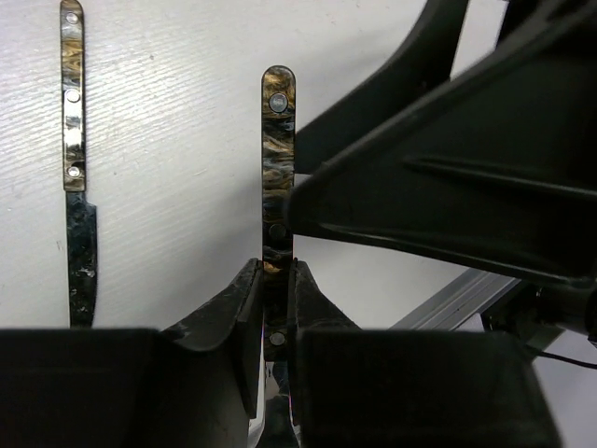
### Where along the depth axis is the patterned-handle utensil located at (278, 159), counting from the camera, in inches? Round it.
5 inches

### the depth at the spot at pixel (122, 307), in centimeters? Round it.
25 centimeters

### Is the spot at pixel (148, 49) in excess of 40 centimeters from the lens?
no

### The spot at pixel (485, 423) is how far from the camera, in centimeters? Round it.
3 centimeters

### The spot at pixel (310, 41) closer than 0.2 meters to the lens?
no

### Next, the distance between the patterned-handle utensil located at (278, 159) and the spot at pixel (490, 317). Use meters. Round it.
0.39 meters

